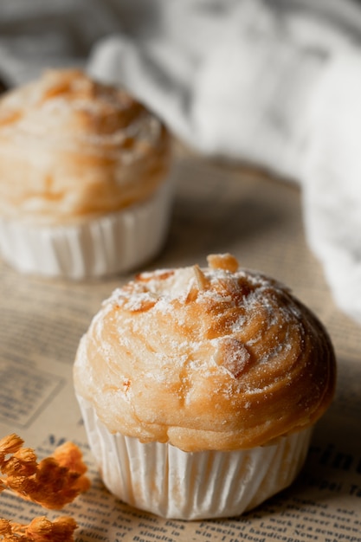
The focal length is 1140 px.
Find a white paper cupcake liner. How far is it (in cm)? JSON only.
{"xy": [192, 473], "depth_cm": 33.8}
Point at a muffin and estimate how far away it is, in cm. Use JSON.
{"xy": [201, 389], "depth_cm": 32.8}
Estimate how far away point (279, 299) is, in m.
0.35
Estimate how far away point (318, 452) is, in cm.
38.0
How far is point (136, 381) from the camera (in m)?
0.33
